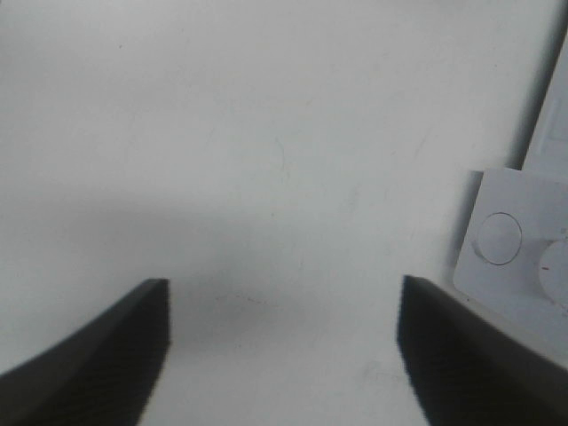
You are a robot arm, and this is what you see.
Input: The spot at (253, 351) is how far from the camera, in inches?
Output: I'd estimate 12.1 inches.
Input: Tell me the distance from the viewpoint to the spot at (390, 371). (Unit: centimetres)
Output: 35.8 centimetres from the camera.
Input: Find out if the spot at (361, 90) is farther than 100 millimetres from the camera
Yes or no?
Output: Yes
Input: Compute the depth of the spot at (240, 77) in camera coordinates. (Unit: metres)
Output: The camera is 0.264 metres from the spot at (240, 77).
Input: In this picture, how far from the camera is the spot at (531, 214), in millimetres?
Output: I'd say 289 millimetres.
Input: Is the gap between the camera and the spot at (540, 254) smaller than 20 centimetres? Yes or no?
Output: No
